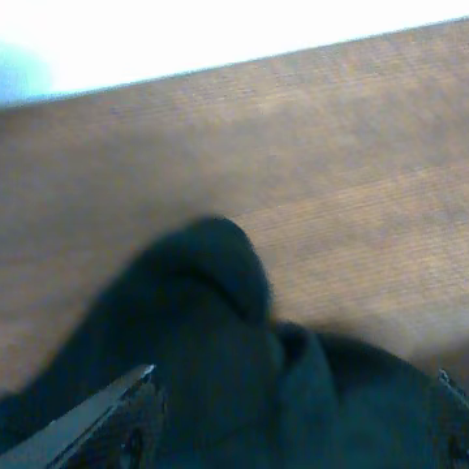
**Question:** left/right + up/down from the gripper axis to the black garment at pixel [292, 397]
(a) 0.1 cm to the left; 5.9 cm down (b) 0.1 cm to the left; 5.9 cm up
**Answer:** a

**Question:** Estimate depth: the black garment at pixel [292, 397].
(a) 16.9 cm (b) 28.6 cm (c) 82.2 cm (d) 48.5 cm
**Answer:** a

